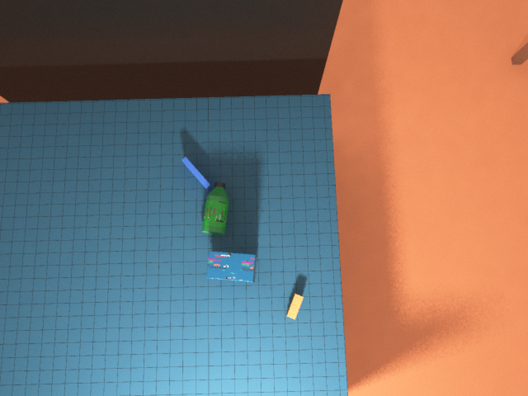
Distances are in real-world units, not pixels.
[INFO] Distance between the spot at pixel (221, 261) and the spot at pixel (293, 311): 254 mm
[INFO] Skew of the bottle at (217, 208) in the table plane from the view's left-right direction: 83 deg
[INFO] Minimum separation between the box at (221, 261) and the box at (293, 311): 114 mm
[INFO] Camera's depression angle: 79 deg
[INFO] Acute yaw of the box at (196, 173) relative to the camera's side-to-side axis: 49 deg
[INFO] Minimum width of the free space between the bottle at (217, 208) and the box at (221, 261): 59 mm
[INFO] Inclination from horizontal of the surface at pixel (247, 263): 0 deg
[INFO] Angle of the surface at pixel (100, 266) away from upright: 90 deg
